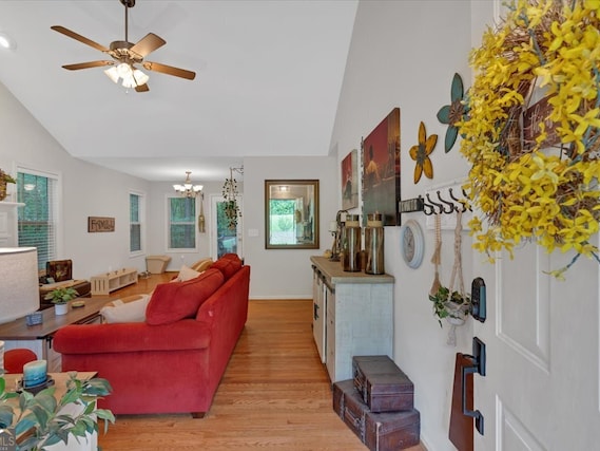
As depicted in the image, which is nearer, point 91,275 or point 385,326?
point 385,326

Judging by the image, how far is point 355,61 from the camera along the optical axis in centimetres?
326

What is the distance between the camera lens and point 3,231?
3.63m

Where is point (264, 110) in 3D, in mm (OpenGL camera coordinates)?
(-523, 1648, -4347)

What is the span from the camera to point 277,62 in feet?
12.1

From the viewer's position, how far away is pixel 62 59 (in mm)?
3529

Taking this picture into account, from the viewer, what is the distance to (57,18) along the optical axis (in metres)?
3.09

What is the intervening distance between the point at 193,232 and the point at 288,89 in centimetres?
519

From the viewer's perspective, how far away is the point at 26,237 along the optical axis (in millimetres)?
4218

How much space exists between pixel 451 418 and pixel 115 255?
6673mm

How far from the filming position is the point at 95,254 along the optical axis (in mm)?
5602

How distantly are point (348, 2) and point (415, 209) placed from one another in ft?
8.18

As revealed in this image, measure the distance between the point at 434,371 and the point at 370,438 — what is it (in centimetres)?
60

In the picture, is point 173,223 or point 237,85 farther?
point 173,223

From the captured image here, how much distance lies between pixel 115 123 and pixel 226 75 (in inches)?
76.9

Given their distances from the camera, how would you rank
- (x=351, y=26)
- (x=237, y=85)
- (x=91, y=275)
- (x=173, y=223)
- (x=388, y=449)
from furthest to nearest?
(x=173, y=223) > (x=91, y=275) > (x=237, y=85) > (x=351, y=26) > (x=388, y=449)

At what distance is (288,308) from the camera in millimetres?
4711

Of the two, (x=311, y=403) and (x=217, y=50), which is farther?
(x=217, y=50)

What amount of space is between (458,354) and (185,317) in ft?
5.49

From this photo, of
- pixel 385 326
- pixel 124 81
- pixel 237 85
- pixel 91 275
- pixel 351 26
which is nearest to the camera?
pixel 385 326

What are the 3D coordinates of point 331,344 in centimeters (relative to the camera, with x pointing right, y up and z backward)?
(24, -94, -242)

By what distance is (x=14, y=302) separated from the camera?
102 cm

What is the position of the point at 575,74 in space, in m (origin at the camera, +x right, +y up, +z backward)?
(0.41, 0.23, -0.48)
